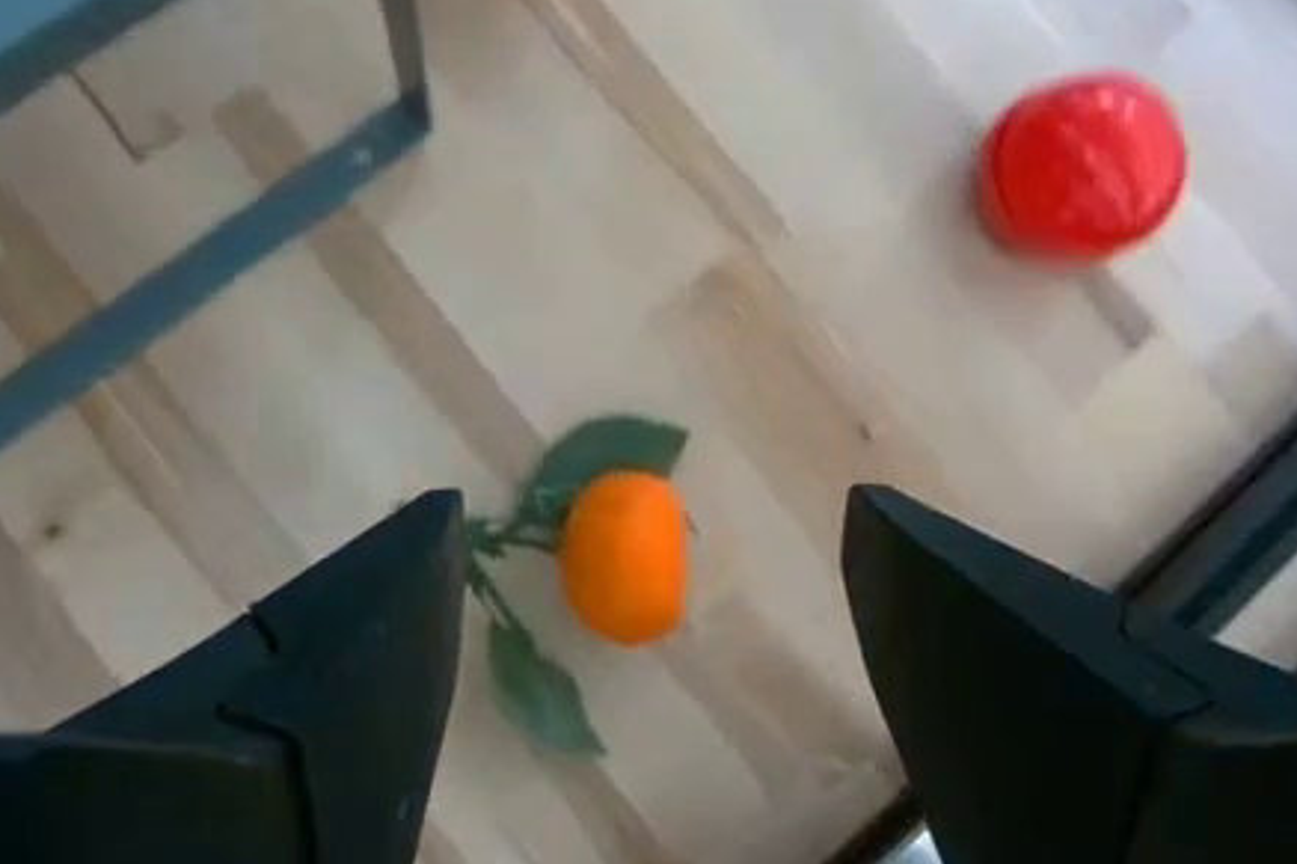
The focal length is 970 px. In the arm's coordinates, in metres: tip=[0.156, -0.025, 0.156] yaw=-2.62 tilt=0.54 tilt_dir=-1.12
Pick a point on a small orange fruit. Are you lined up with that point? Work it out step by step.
Small orange fruit: pixel (627, 544)
Going straight down, the gripper lands at: (604, 542)
Gap right in the image ~ 0.005 m
Gap up in the image ~ -0.001 m
Image right, in the arm's axes = (cos(yaw), sin(yaw)) = (cos(-2.62), sin(-2.62)) = (-0.867, -0.498)
Image up, in the arm's axes = (-sin(yaw), cos(yaw)) = (0.498, -0.867)
Move = gap right * image right + gap up * image up = 0.005 * (-0.867, -0.498) + (-0.001) * (0.498, -0.867) = (-0.005, -0.002) m
New position = tip + move = (0.156, -0.025) + (-0.005, -0.002) = (0.151, -0.027) m
Distance to move = sqrt((-0.005)**2 + (-0.002)**2) = 0.005 m
Lined up (within 0.02 m)? 0.005 < 0.02, so yes
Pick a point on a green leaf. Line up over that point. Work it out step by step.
Green leaf: pixel (541, 702)
Going straight down, the gripper lands at: (604, 542)
Gap right in the image ~ -0.015 m
Gap up in the image ~ -0.044 m
Image right, in the arm's axes = (cos(yaw), sin(yaw)) = (cos(-2.62), sin(-2.62)) = (-0.867, -0.498)
Image up, in the arm's axes = (-sin(yaw), cos(yaw)) = (0.498, -0.867)
Move = gap right * image right + gap up * image up = -0.015 * (-0.867, -0.498) + (-0.044) * (0.498, -0.867) = (-0.009, 0.046) m
New position = tip + move = (0.156, -0.025) + (-0.009, 0.046) = (0.147, 0.021) m
Distance to move = sqrt((-0.009)**2 + 0.046**2) = 0.047 m
Lined up to begin with (within 0.02 m)? 0.047 >= 0.02, so no
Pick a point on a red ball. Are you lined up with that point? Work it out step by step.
Red ball: pixel (1081, 158)
Going straight down, the gripper lands at: (604, 542)
Gap right in the image ~ 0.135 m
Gap up in the image ~ 0.106 m
Image right, in the arm's axes = (cos(yaw), sin(yaw)) = (cos(-2.62), sin(-2.62)) = (-0.867, -0.498)
Image up, in the arm's axes = (-sin(yaw), cos(yaw)) = (0.498, -0.867)
Move = gap right * image right + gap up * image up = 0.135 * (-0.867, -0.498) + 0.106 * (0.498, -0.867) = (-0.064, -0.159) m
New position = tip + move = (0.156, -0.025) + (-0.064, -0.159) = (0.092, -0.184) m
Distance to move = sqrt((-0.064)**2 + (-0.159)**2) = 0.171 m
Lined up (within 0.02 m)? 0.171 >= 0.02, so no
